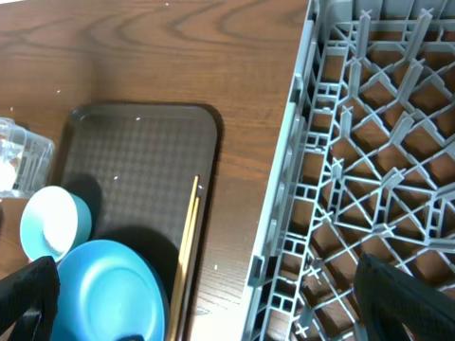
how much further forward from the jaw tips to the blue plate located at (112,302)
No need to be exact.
roughly 26 cm

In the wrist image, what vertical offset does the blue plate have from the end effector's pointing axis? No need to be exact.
down: 30 cm

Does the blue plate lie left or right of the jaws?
left

